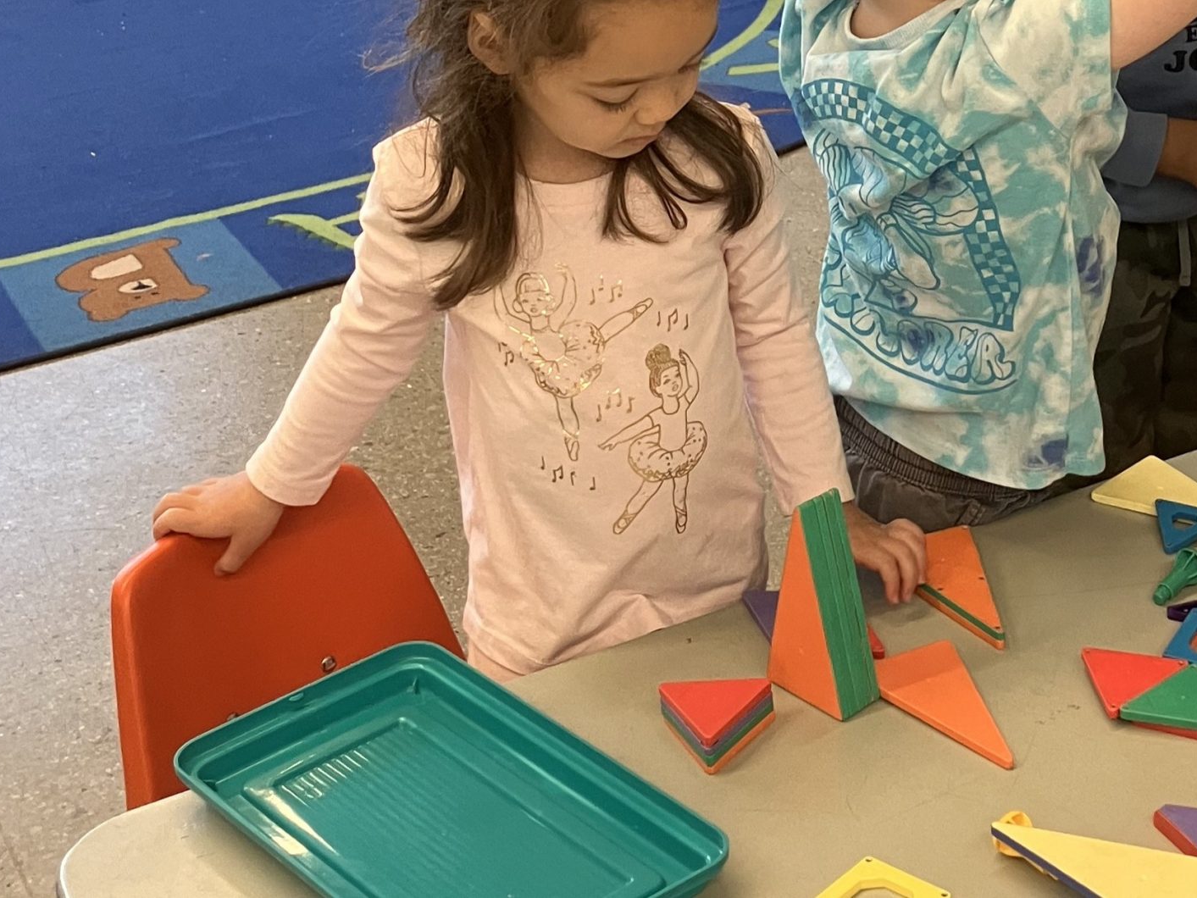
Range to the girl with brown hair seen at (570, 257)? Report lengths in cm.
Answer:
~212.6 centimetres.
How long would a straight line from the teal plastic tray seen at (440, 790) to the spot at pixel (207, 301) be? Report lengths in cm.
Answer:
~240.1 centimetres.
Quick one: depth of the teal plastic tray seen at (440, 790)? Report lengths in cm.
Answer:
~181.9 centimetres.
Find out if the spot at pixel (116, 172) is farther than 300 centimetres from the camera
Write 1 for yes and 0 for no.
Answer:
1
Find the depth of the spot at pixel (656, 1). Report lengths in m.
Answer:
~2.062 metres.
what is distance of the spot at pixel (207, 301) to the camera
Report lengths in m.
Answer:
~4.113 metres.
